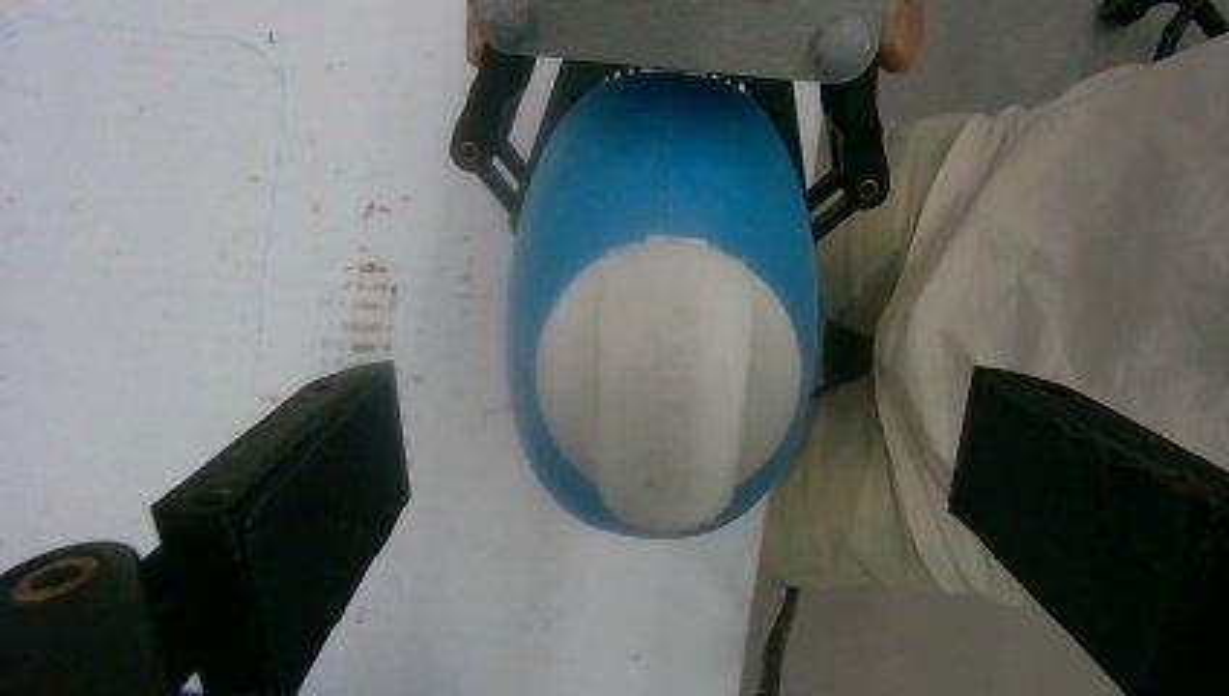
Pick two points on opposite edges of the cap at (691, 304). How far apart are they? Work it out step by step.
Actual size ~ 4.9 cm
Edge pixels: (511, 304), (815, 304)
Size in pixels = 815 - 511 = 304 px
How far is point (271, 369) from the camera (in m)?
0.361
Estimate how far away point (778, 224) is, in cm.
10.0
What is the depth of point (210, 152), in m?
0.357
